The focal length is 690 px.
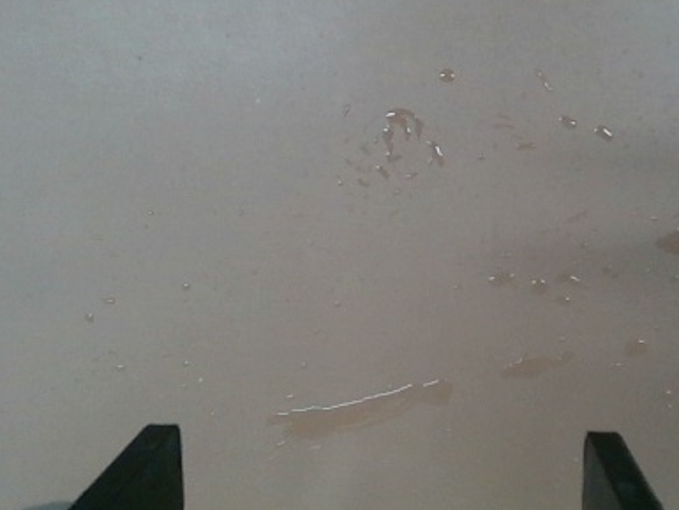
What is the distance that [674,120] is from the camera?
1.918ft

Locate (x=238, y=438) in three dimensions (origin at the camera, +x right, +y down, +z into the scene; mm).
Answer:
(-100, 186, 730)

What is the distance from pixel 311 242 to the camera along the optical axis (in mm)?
663

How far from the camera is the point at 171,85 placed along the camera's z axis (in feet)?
2.10

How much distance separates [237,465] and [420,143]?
1.255ft

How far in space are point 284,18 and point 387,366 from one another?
0.34 m

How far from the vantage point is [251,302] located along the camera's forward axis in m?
0.69

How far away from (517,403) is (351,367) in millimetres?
170

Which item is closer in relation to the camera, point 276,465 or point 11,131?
point 11,131

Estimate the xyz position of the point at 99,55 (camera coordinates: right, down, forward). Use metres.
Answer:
(-0.217, -0.182, 0.642)

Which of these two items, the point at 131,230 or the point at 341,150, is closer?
the point at 341,150

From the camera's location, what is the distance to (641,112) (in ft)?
1.93

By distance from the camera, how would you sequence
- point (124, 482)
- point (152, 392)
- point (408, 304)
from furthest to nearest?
point (152, 392) → point (408, 304) → point (124, 482)

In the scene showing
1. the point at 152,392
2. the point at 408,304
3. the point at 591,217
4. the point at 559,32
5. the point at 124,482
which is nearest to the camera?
the point at 124,482

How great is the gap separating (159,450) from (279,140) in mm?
516

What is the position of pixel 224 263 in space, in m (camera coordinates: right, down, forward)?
(-0.108, 0.007, 0.680)

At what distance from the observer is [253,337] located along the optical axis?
0.70m

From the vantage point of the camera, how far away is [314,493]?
73.6 cm

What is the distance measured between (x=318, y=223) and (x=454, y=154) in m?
0.14

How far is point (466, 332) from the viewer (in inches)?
26.25

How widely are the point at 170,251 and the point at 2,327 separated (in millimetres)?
192

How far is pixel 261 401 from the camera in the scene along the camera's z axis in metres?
0.71
